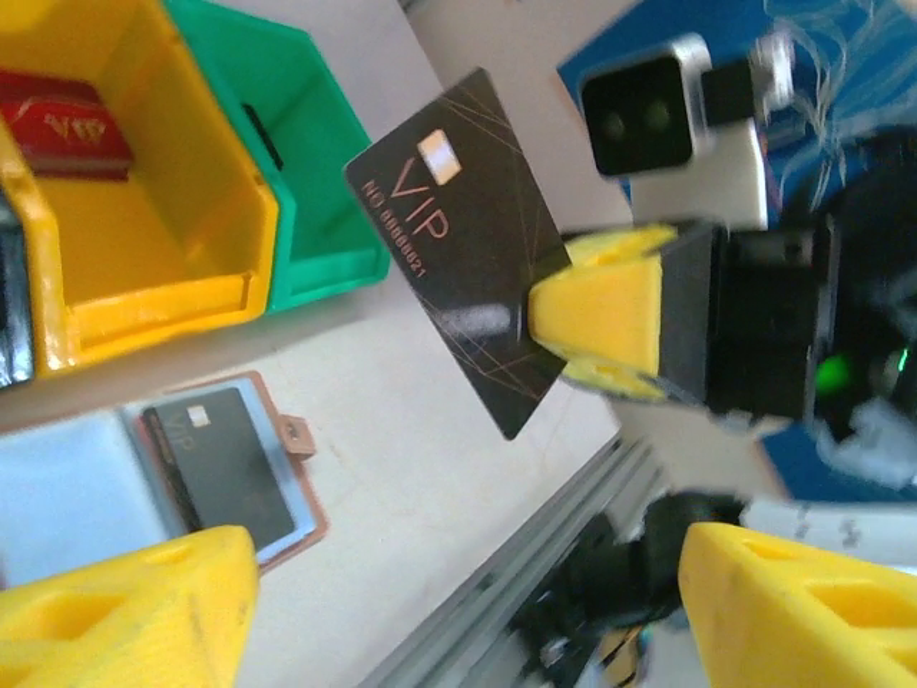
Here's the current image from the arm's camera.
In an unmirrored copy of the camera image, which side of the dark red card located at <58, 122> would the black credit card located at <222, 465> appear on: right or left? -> right
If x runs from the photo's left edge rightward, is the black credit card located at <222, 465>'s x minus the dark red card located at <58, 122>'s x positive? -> yes
